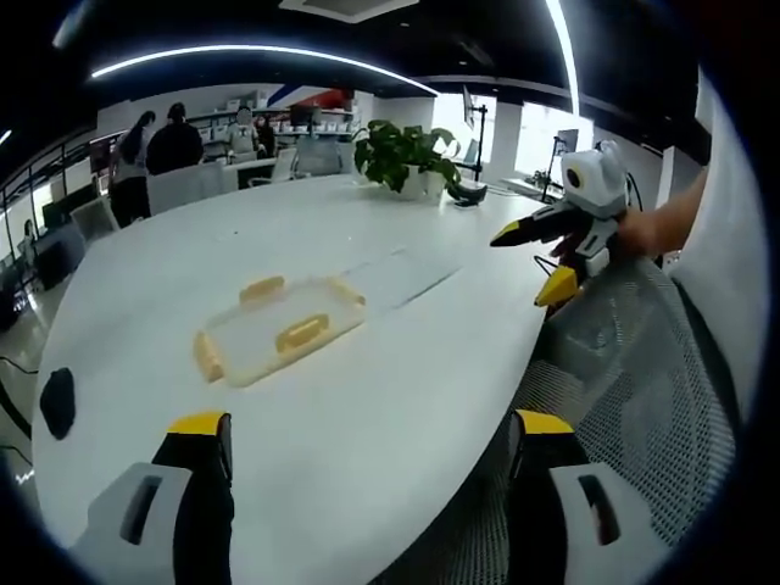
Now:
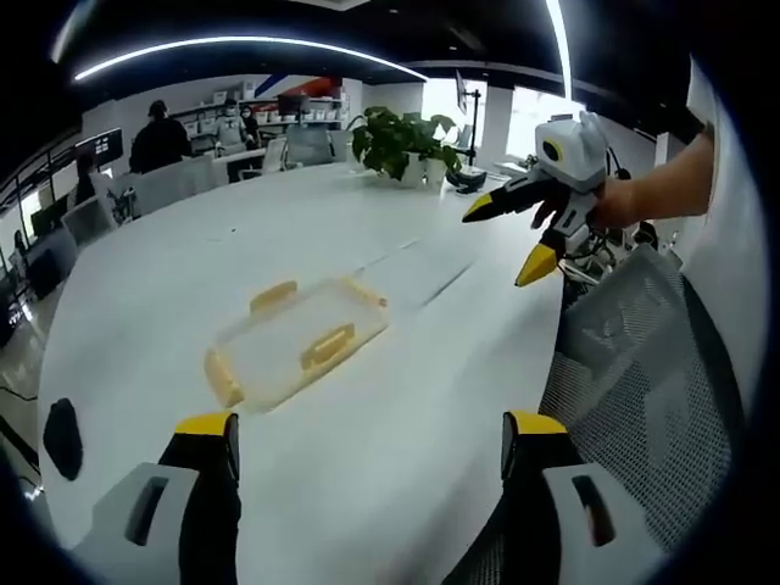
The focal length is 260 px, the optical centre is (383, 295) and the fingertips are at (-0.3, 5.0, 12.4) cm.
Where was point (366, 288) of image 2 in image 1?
[348, 287]
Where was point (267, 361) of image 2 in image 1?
[249, 344]
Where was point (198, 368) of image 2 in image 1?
[187, 347]
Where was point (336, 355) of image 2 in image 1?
[310, 341]
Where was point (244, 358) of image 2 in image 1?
[229, 340]
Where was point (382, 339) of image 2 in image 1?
[356, 332]
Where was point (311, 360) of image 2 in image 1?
[285, 343]
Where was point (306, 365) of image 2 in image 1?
[280, 347]
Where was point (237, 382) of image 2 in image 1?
[218, 358]
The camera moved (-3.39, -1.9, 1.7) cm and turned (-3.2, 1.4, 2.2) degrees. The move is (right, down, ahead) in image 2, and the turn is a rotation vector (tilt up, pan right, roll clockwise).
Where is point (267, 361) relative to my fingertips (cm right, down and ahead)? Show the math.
Match in image 1: (249, 344)
Lens distortion: large, but it mostly cancels out here
Corrected for the turn = (249, 344) rotated by (3.2, -1.4, -2.2) degrees = (244, 335)
Parallax in y = 335 − 361 = -26 px
Pixels from centre = 335 − 295 = 40 px
Depth = (focal length × move down − pixels from centre × move ahead) ÷ parallax = (260 × (-1.9) − 40 × 1.7) ÷ (-26) = (-494 − 68) ÷ (-26) = -562 ÷ (-26) = 21.6 cm
Right of the camera ≈ -10.6 cm
Down from the camera ≈ 6.1 cm
Offset = (right, down, depth) − fingertips = (-10.6, 6.1, 21.6) − (-0.3, 5.0, 12.4) = (-10.3, 1.1, 9.2) cm
If I closed now, would that point be between the fingertips? no
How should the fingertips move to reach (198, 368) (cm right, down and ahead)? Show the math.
Match in image 1: (187, 347)
Lens distortion: large, but it mostly cancels out here
Corrected for the turn = (187, 347) rotated by (3.2, -1.4, -2.2) degrees = (181, 341)
Parallax in y = 341 − 368 = -27 px
Pixels from centre = 341 − 295 = 46 px
Depth = (focal length × move down − pixels from centre × move ahead) ÷ parallax = (260 × (-1.9) − 46 × 1.7) ÷ (-27) = (-494 − 78.2) ÷ (-27) = -572.2 ÷ (-27) = 21.2 cm
Right of the camera ≈ -19.4 cm
Down from the camera ≈ 7.7 cm
Offset = (right, down, depth) − fingertips = (-19.4, 7.7, 21.2) − (-0.3, 5.0, 12.4) = (-19.1, 2.7, 8.8) cm
If I closed now, would that point be between the fingertips? no
